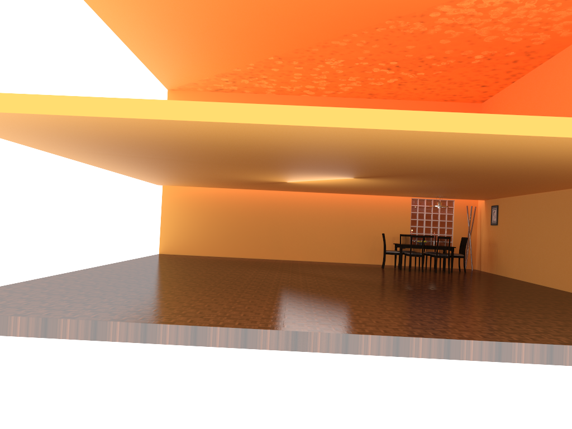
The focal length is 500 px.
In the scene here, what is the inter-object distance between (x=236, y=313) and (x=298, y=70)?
23.2 feet

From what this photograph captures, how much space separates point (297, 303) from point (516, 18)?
5.58 m

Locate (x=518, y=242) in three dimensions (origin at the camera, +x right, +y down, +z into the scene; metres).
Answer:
(4.75, 0.58, 10.11)

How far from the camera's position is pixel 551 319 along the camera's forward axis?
534 cm

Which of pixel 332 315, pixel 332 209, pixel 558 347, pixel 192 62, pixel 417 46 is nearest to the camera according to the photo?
pixel 558 347

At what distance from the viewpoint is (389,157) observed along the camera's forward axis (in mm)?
5741

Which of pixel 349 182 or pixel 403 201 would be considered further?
pixel 403 201

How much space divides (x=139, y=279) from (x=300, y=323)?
3.51 meters

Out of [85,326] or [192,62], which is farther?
[192,62]

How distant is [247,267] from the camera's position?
9.81 metres

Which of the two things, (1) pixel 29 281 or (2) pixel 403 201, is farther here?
(2) pixel 403 201

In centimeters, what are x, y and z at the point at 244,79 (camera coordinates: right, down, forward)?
(-95, -311, 1143)

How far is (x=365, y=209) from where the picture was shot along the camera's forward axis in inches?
493

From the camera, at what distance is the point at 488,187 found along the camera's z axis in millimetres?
8819

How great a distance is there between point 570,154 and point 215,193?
8947 mm

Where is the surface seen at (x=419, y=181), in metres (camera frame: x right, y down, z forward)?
(2.22, -0.55, 8.23)

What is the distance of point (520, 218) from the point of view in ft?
33.0

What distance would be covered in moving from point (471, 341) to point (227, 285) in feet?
12.1

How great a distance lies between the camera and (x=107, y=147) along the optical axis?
5.98m

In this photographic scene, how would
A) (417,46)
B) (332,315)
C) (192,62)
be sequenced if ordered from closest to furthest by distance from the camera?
(332,315) → (417,46) → (192,62)

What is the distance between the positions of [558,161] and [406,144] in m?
1.89

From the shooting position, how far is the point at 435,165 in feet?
20.4

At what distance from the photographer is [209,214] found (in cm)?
1258
